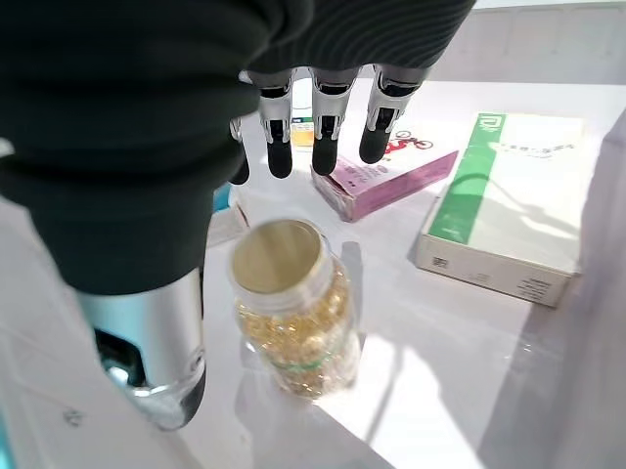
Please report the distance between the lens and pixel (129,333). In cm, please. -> 6.3 centimetres, roughly.
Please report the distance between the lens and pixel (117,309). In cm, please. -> 6.0 centimetres, roughly.
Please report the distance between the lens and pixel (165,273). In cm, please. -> 6.1 centimetres, roughly.
